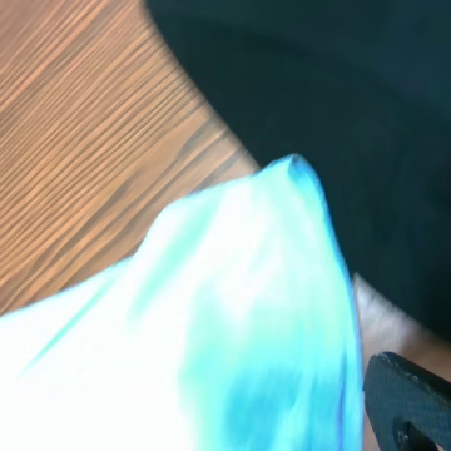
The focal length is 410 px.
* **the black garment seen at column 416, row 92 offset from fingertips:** right by 7.5 centimetres; up by 5.6 centimetres; forward by 5.9 centimetres
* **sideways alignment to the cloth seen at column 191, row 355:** right by 0.7 centimetres
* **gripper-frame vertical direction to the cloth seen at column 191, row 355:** down
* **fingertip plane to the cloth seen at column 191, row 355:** 5.8 centimetres
